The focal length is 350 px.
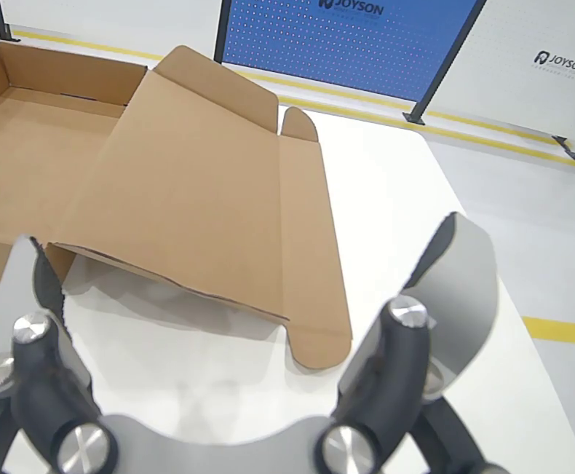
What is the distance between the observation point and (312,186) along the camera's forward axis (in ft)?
1.50

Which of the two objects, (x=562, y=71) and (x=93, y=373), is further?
(x=562, y=71)

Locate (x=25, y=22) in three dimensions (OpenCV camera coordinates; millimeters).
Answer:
(-1734, -1448, 1930)

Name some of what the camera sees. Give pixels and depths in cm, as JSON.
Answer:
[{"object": "table", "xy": [385, 176], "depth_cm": 53.1}]

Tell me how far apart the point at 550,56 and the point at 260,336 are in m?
2.95

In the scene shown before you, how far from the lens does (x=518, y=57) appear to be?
2.38 metres

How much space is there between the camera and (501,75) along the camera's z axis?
2.47m

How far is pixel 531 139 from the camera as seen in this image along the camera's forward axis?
292.7cm

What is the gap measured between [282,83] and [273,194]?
229.0 cm

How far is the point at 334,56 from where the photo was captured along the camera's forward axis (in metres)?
2.34

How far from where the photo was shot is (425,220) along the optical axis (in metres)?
0.49

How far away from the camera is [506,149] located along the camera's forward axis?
266.3 centimetres

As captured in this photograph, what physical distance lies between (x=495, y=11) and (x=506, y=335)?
2492mm

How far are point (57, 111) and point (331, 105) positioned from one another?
2239 millimetres

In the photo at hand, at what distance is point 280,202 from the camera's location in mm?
418

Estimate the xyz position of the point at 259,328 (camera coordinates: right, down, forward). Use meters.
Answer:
(-0.025, 0.081, 0.314)

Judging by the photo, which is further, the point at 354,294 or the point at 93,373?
the point at 354,294
